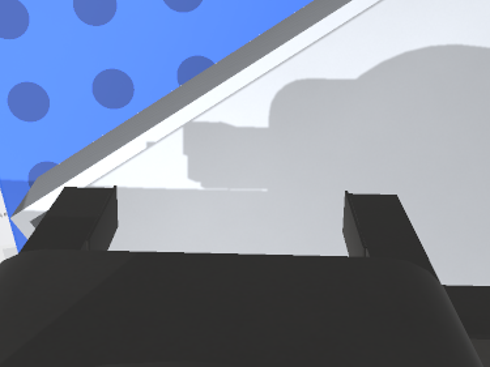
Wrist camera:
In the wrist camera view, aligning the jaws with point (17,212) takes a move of 7.0 cm to the left and 2.2 cm down.
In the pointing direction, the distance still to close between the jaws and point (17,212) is 4.5 cm.
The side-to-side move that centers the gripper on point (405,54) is 5.9 cm to the right.
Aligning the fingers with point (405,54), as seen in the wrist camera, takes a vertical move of 2.3 cm up.
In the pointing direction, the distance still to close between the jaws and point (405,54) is 7.9 cm.
